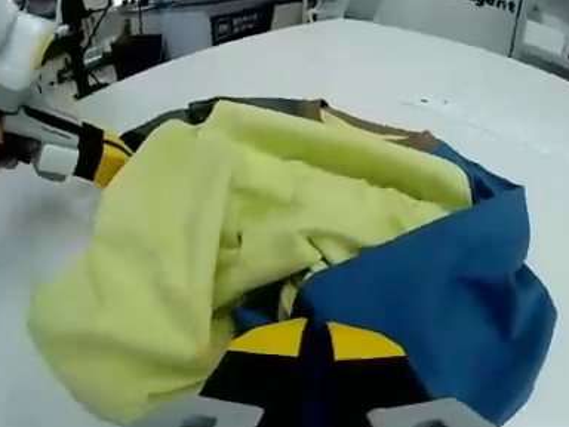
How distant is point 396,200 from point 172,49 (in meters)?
2.318

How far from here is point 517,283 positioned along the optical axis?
0.487 ft

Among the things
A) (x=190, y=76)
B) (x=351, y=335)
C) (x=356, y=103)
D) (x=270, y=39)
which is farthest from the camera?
(x=270, y=39)

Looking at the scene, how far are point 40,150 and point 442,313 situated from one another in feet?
0.885

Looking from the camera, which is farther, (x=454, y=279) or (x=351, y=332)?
(x=454, y=279)

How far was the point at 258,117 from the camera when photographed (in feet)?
0.883

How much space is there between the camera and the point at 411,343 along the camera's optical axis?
133 mm

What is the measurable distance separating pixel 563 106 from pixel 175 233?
0.666 m

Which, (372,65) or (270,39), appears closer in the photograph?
(372,65)

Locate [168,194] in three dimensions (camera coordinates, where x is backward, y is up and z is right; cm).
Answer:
(-17.9, 1.0, -7.0)

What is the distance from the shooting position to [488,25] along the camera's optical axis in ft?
5.428

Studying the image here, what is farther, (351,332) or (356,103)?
(356,103)

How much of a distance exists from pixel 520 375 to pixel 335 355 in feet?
0.387

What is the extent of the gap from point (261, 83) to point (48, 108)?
11.42 inches

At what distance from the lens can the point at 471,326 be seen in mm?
138

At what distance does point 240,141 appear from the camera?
27.3 cm

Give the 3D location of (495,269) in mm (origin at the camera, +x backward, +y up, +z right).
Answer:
(-152, -36, 123)

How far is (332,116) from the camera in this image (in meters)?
0.312

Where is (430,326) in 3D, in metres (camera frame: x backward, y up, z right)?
(-0.137, -0.059, 0.071)

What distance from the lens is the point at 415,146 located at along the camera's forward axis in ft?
0.866

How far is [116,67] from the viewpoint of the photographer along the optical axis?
2.119 m

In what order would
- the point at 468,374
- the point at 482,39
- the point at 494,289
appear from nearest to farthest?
the point at 468,374 < the point at 494,289 < the point at 482,39
